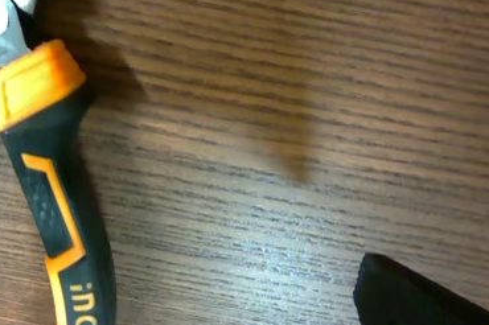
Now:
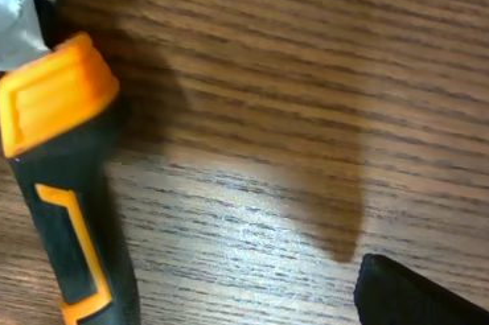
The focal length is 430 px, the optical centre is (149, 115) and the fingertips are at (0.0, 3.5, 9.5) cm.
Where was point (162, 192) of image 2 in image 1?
[130, 172]
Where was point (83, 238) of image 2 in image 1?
[60, 198]
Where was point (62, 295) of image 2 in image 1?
[46, 252]
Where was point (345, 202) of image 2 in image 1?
[285, 178]
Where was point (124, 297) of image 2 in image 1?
[98, 254]
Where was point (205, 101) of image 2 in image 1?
[159, 92]
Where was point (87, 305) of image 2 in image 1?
[66, 258]
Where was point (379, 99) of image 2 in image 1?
[301, 88]
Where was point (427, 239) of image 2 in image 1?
[360, 210]
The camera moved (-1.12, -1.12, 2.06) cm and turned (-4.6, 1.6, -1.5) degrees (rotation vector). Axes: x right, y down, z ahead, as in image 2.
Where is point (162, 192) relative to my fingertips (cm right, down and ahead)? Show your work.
In image 1: (130, 172)
Lens distortion: small
With the camera's turn undone = (130, 172) rotated by (4.6, -1.6, 1.5) degrees = (117, 137)
Parallax in y = 137 − 192 = -55 px
Pixels from centre = 137 − 115 = 22 px
Depth = (focal length × move down − pixels from centre × move ahead) / parallax = (430 × (-1.12) − 22 × 2.06) / (-55) = (-481.6 − 45.32) / (-55) = -526.92 / (-55) = 9.6 cm
Right of the camera = (x − centre x) × depth / focal length = (162 − 149) × 9.6 / 430 = 0.3 cm
Down from the camera = (y − centre y) × depth / focal length = (192 − 115) × 9.6 / 430 = 1.7 cm
From the fingertips = (right, down, depth) − fingertips = (0.3, 1.7, 9.6) − (0.0, 3.5, 9.5) = (0.3, -1.8, 0.1) cm
Between the fingers? maybe
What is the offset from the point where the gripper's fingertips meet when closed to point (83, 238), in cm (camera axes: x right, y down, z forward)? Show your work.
In image 1: (60, 198)
Lens distortion: small
With the camera's turn undone = (60, 198) rotated by (4.6, -1.6, 1.5) degrees = (47, 161)
Parallax in y = 161 − 238 = -77 px
Pixels from centre = 161 − 115 = 46 px
Depth = (focal length × move down − pixels from centre × move ahead) / parallax = (430 × (-1.12) − 46 × 2.06) / (-77) = (-481.6 − 94.76) / (-77) = -576.36 / (-77) = 7.5 cm
Right of the camera = (x − centre x) × depth / focal length = (83 − 149) × 7.5 / 430 = -1.2 cm
Down from the camera = (y − centre y) × depth / focal length = (238 − 115) × 7.5 / 430 = 2.1 cm
From the fingertips = (right, down, depth) − fingertips = (-1.2, 2.1, 7.5) − (0.0, 3.5, 9.5) = (-1.2, -1.4, -2.0) cm
Between the fingers? no
